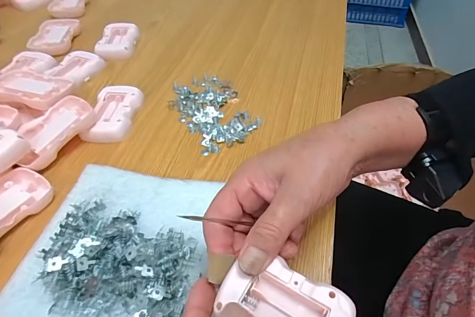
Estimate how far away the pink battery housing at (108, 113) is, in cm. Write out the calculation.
Endpoints: (126, 85), (99, 143)
Real size ≈ 7.8 cm
Size in the image = √((126 - 99)² + (143 - 85)²) = 64 px
Focal length ≈ 320 px
Depth = focal length · real size / size in the image = 320 · 7.8 / 64 = 39.0 cm
